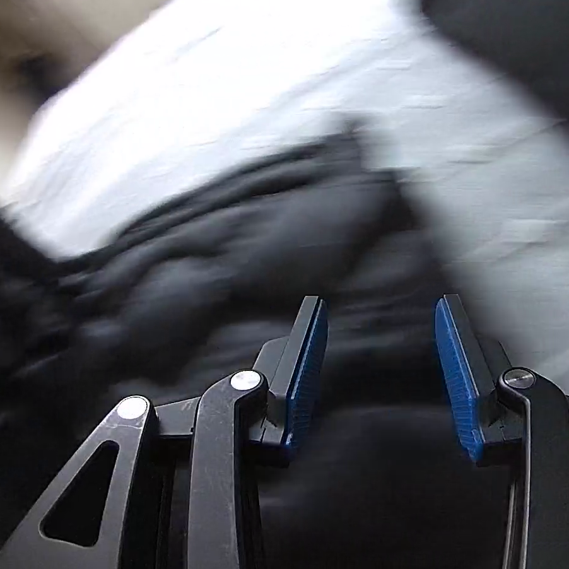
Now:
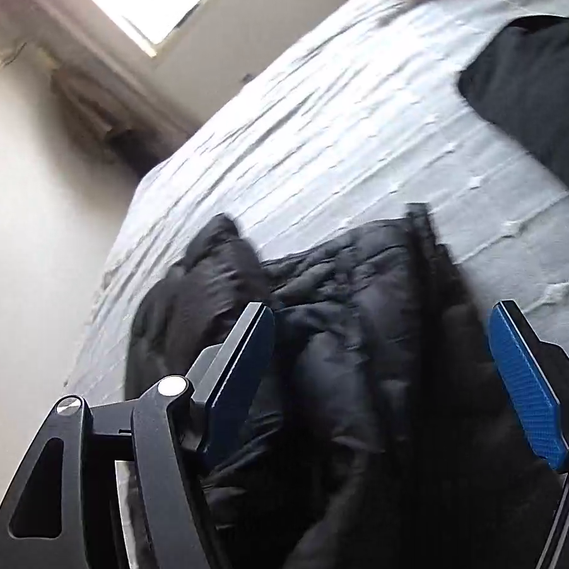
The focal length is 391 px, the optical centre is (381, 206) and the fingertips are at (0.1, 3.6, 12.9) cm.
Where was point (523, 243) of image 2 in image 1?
[502, 171]
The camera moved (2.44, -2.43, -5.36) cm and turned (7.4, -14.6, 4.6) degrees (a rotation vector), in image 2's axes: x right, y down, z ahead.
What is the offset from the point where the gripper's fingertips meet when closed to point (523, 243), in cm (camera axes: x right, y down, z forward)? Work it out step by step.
Same point in image 1: (502, 171)
Lens distortion: small
Corrected for the turn = (502, 171) rotated by (-7.4, 14.6, -4.6) degrees = (621, 206)
Disparity in x = 621 - 523 = 98 px
Pixels from centre = 621 - 381 = 240 px
Depth = (focal length * move right - pixels from centre * move ahead) / disparity = (391 * 2.44 - 240 * (-5.36)) / 98 = (954.04 - (-1286.4)) / 98 = 2240.44 / 98 = 22.9 cm
Right of the camera: about 8.8 cm
Down from the camera: about 2.2 cm
From the fingertips = (right, down, depth) - fingertips = (8.8, 2.2, 22.9) - (0.1, 3.6, 12.9) = (8.7, -1.4, 10.0) cm
Between the fingers? no
